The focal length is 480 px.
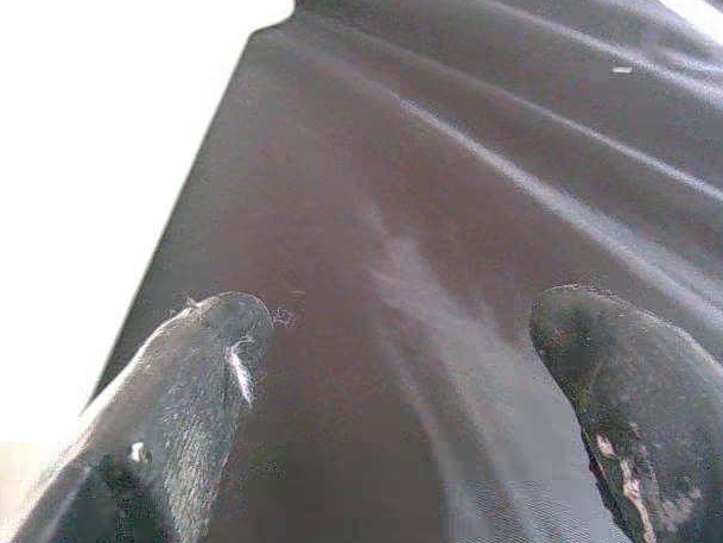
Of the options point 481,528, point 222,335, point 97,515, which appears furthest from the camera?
point 481,528

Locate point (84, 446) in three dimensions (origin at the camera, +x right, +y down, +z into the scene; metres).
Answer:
(-0.032, 0.020, 0.056)

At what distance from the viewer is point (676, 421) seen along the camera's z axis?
0.06 metres

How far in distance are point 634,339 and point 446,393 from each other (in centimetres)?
10.2

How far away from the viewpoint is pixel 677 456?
0.200ft

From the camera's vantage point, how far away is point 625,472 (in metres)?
0.07

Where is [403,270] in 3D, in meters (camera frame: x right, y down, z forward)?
(0.018, -0.001, 0.206)

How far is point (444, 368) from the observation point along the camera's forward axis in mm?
175

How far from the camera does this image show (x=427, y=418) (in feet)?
0.53

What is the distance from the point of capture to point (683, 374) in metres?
0.06

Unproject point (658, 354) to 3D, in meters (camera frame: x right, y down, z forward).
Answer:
(0.042, 0.012, 0.067)

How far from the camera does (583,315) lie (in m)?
0.08

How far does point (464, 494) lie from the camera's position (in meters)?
0.14

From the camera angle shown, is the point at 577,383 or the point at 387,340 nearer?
the point at 577,383

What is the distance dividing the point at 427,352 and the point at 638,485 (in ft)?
0.37

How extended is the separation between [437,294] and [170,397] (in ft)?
0.48

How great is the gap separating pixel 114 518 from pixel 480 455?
121mm

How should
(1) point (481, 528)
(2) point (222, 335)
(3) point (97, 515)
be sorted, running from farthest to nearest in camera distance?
(1) point (481, 528)
(2) point (222, 335)
(3) point (97, 515)

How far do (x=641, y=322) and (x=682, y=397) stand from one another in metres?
0.01

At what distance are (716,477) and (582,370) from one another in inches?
1.03

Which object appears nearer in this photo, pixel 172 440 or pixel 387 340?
pixel 172 440

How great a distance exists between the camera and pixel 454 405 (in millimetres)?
165
